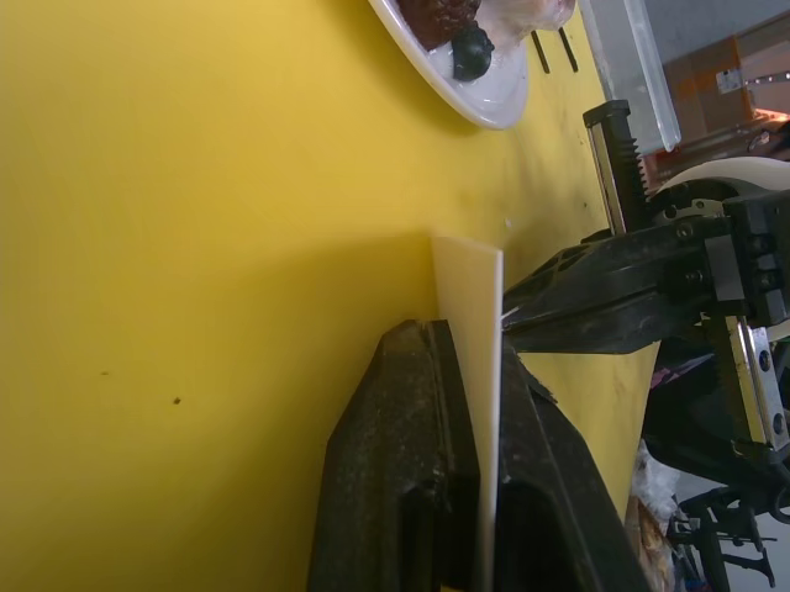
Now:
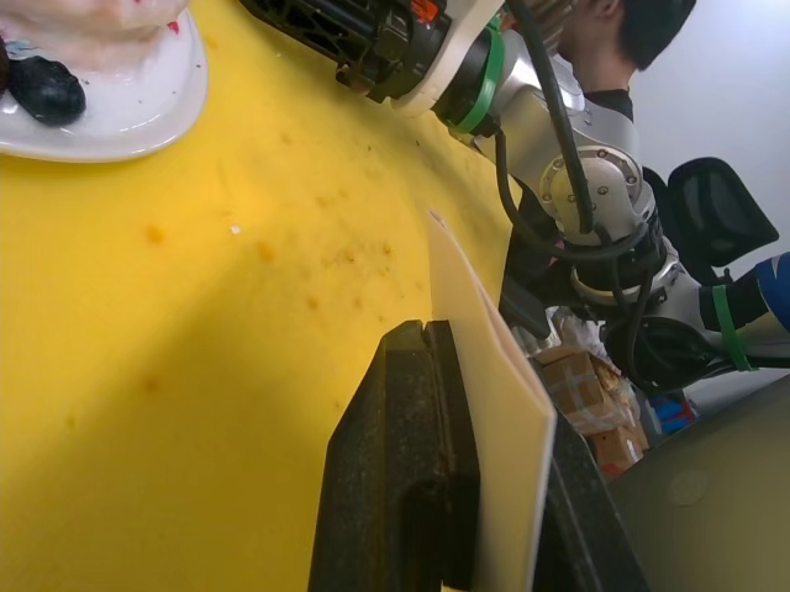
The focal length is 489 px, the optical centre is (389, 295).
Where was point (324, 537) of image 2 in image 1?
on the gripper
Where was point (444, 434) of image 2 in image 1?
on the gripper
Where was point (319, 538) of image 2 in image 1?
on the gripper
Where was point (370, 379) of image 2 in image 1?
on the gripper
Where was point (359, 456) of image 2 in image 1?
on the gripper
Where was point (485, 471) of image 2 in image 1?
on the gripper
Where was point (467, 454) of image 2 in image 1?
on the gripper
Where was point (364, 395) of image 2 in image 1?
on the gripper
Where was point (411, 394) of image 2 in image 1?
on the gripper
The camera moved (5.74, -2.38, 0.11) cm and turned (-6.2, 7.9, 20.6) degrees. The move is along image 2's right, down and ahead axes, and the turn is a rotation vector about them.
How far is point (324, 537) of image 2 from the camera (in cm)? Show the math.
Same point in image 1: it moves with the camera, so can't triangulate
Depth by eye ≈ 5.3 cm
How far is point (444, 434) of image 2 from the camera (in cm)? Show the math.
Same point in image 1: it moves with the camera, so can't triangulate
Depth by eye ≈ 5.7 cm
